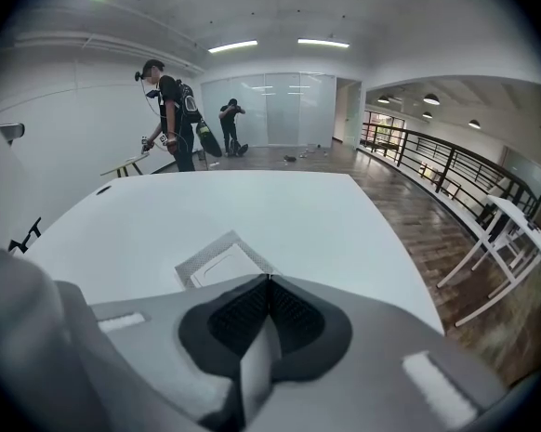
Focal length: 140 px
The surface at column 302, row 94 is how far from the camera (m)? 2.984m
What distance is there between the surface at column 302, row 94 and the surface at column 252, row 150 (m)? 2.090m
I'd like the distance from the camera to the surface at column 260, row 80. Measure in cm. 284.8cm
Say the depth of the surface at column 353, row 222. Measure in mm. 183mm
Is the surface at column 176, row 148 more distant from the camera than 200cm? No
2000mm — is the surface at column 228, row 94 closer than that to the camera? No
